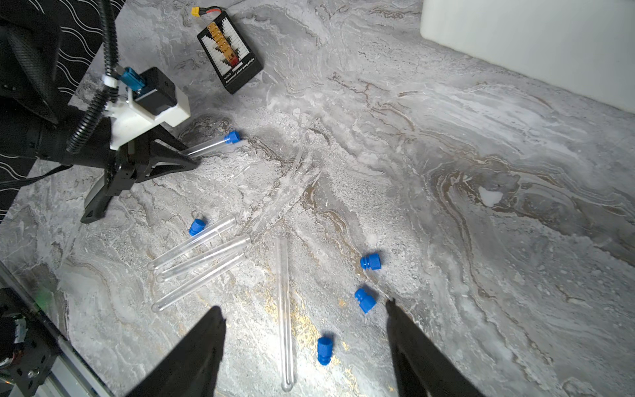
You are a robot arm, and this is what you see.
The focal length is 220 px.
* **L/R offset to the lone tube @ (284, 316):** left by 2.8 centimetres
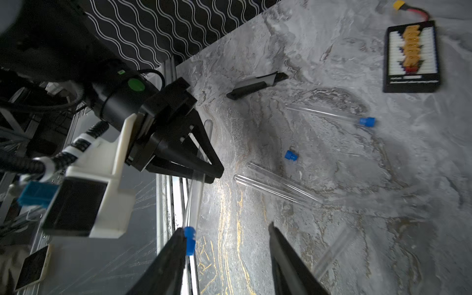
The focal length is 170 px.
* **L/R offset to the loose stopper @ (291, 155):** right by 11.5 centimetres
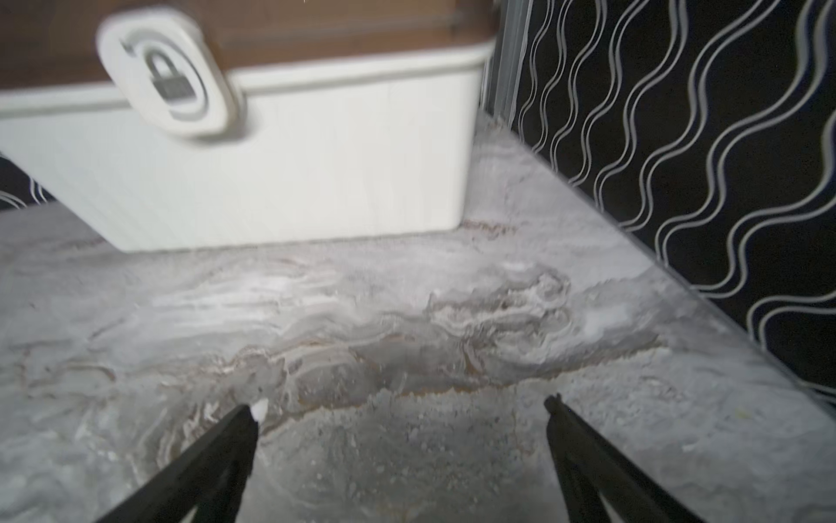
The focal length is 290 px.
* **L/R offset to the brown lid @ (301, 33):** left by 5.2 centimetres
